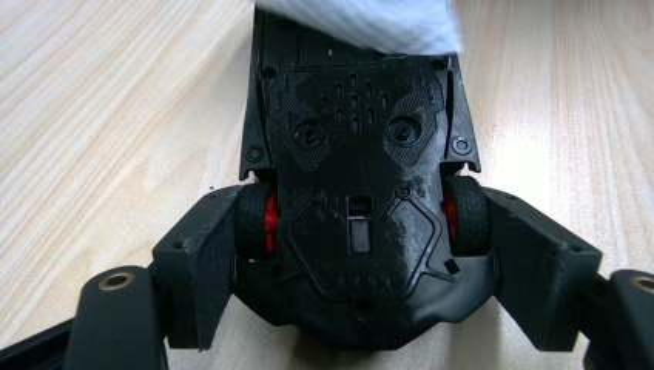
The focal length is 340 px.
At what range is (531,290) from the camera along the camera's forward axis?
6.9 centimetres

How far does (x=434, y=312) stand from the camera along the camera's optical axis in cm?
7.4

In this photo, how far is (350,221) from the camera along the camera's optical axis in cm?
8.0

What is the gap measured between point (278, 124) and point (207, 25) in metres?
0.12

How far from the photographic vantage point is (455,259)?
0.08 m

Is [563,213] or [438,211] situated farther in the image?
[563,213]

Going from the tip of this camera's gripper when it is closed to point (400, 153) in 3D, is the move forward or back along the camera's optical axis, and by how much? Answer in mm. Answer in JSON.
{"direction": "back", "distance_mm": 29}

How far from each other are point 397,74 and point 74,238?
12.9cm

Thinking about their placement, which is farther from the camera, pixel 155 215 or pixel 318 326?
pixel 155 215

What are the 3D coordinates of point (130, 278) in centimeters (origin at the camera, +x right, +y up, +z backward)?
(-3.6, -1.7, -6.0)

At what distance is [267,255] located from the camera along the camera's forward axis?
0.08 m

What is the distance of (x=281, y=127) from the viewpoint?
3.54 inches

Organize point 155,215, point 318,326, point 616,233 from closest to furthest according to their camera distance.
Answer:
point 318,326, point 616,233, point 155,215

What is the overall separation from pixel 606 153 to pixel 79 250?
7.62 inches

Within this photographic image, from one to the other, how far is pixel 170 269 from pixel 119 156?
0.339 ft

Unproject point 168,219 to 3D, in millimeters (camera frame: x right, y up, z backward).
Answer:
(-59, -13, -124)

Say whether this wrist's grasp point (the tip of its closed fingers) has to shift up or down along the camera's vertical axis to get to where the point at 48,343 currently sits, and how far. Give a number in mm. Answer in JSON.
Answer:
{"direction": "down", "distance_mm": 18}

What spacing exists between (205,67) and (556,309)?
16.6 centimetres

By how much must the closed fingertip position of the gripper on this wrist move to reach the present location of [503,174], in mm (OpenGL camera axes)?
(53, 11, -5)

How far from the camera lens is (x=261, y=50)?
0.10 metres

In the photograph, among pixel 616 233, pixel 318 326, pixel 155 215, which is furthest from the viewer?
pixel 155 215

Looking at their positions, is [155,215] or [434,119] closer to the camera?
[434,119]

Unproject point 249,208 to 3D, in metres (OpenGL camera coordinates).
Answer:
(-0.019, -0.006, -0.083)

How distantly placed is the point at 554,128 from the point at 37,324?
19.4cm

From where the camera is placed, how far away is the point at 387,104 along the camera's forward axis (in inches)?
3.46

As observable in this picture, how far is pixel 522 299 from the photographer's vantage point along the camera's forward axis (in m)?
0.07

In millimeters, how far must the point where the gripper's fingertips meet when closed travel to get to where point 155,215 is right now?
76
